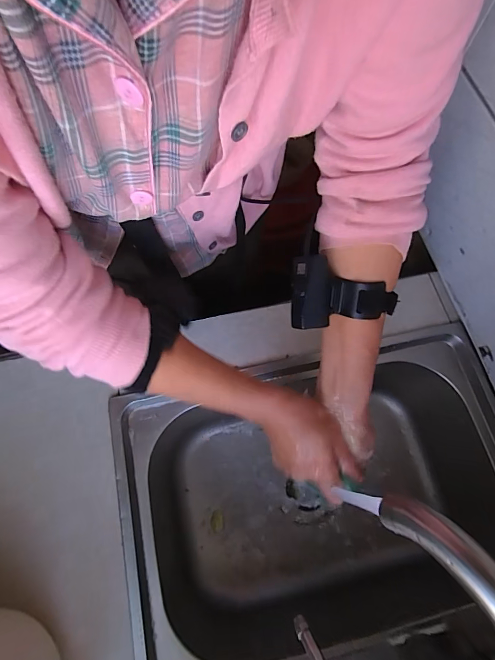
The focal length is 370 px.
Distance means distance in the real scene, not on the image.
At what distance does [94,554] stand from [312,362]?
36.4 cm

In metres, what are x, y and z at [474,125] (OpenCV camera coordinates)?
(0.278, -0.251, 0.457)

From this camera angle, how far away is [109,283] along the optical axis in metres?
0.31

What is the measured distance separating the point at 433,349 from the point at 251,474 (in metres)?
0.37

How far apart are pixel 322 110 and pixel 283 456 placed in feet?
1.04

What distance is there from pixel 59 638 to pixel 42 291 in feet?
1.33

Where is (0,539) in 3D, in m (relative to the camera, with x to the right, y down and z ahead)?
(-0.300, 0.253, 0.453)

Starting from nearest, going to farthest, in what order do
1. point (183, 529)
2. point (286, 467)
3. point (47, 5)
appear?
point (47, 5) → point (286, 467) → point (183, 529)

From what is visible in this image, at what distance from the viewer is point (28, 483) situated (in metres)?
0.48

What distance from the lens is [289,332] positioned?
21.69 inches

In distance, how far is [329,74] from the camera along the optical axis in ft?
0.79

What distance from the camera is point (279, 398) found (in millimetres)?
375

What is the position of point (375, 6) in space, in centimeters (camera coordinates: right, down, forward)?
(6.7, -17.1, 19.5)

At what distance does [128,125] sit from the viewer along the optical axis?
0.20 m

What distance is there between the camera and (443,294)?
0.58 m

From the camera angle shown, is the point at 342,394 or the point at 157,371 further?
the point at 342,394

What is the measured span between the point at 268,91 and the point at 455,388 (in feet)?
1.58

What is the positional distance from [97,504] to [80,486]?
32 mm

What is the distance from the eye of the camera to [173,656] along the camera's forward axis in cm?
43.5

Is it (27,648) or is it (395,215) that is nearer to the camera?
(395,215)

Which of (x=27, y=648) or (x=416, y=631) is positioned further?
(x=416, y=631)

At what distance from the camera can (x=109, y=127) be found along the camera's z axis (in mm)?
196

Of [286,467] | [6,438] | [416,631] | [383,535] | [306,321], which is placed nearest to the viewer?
[306,321]
